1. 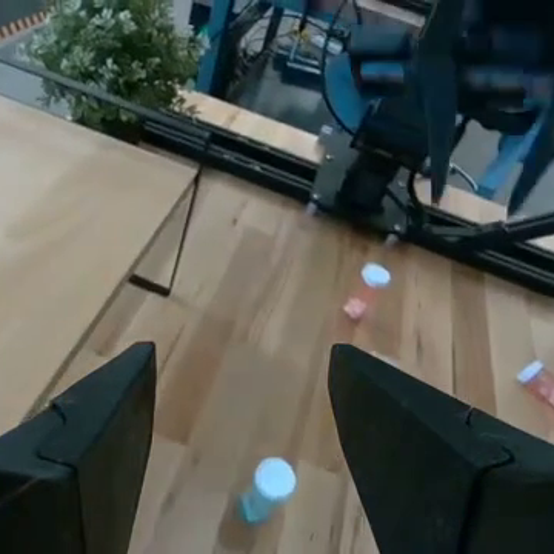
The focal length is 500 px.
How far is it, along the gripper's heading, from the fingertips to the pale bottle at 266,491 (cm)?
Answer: Around 15.7 cm
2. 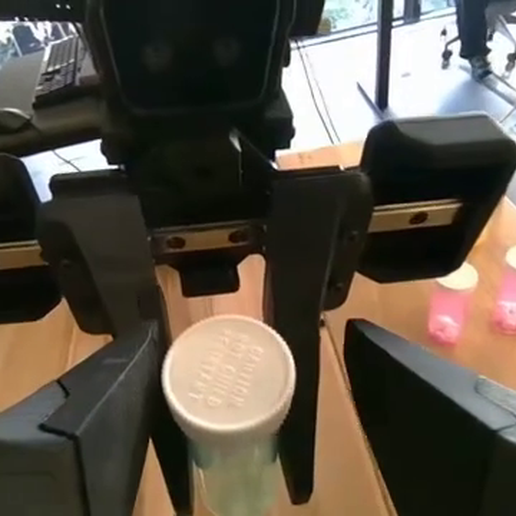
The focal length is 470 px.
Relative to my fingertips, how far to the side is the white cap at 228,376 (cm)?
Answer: Left 0.8 cm
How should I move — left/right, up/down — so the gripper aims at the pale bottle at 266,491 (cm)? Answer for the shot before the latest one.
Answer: Right 2.8 cm, down 18.0 cm
